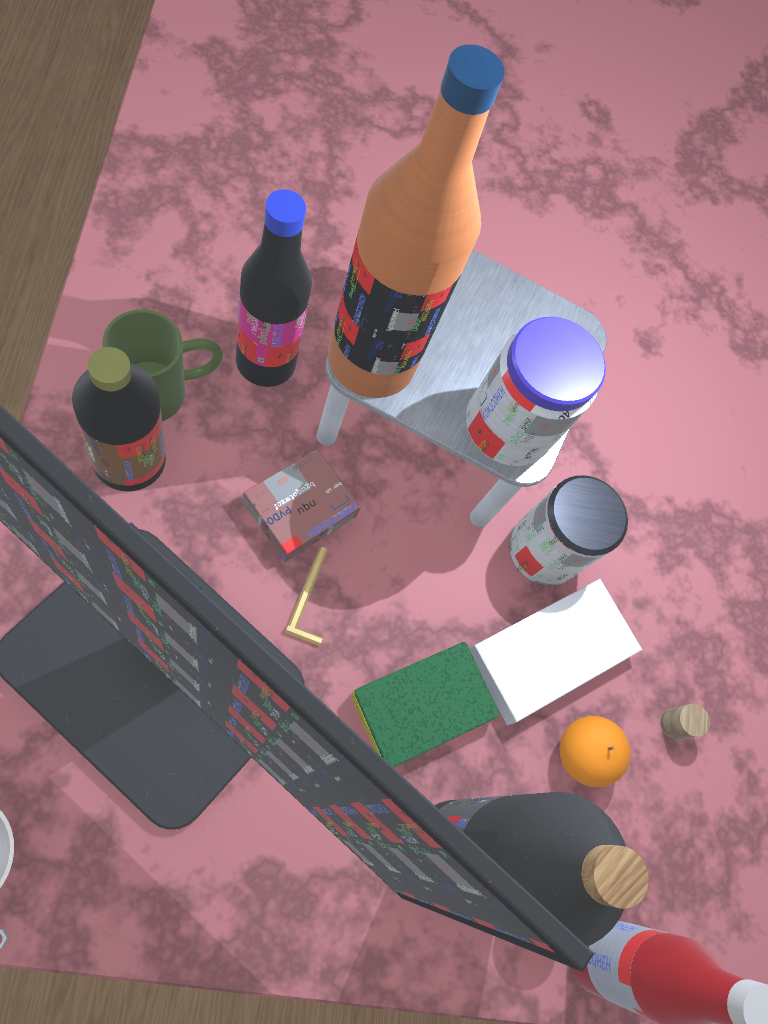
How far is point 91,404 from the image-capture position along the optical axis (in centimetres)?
65.0

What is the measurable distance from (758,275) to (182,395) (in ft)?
2.264

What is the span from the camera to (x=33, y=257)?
1.588 m

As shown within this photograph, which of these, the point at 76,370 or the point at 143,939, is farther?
the point at 76,370

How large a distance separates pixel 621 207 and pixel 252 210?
43.4cm

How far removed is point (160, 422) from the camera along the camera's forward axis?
0.710 meters

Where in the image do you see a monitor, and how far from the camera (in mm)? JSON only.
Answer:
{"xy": [231, 689], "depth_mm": 420}

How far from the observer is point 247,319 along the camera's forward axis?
2.438ft

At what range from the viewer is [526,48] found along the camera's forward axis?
106.5 cm

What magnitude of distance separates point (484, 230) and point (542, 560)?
1.328 ft

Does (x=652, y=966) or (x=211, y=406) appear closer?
(x=652, y=966)

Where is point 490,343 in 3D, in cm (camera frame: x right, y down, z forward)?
(9.3, -14.8, 74.7)

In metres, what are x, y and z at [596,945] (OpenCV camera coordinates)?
(0.168, 0.343, 0.674)

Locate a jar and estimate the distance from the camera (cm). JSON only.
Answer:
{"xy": [535, 390], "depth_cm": 60.4}

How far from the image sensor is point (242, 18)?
0.992 meters

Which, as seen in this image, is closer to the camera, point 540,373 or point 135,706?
point 540,373

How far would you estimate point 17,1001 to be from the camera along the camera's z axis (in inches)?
47.18

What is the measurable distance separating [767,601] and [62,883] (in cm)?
70.1

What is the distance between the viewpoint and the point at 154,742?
2.299 ft
